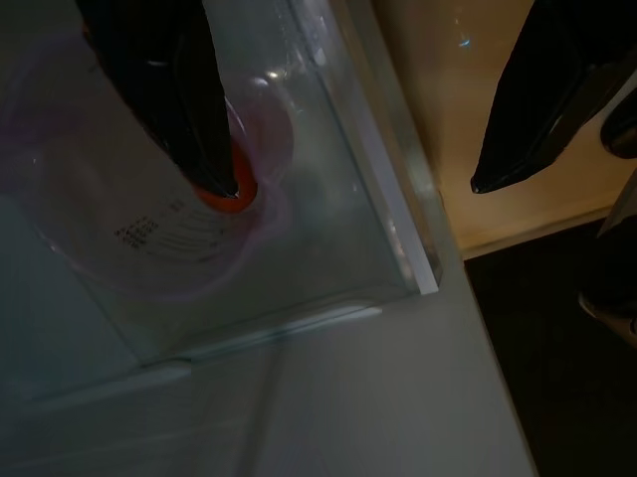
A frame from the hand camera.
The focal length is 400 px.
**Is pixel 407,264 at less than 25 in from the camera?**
Yes.

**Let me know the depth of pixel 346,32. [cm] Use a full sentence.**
The camera is separated from pixel 346,32 by 21.9 cm.

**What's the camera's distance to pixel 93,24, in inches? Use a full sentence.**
The estimated depth of pixel 93,24 from the camera is 2.4 in.

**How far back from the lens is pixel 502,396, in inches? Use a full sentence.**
Seen from the camera, pixel 502,396 lies at a depth of 7.6 in.

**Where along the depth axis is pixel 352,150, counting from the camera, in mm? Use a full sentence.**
In camera coordinates, pixel 352,150 has a depth of 269 mm.

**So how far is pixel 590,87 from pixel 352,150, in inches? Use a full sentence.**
A straight line from pixel 590,87 to pixel 352,150 would be 8.1 in long.

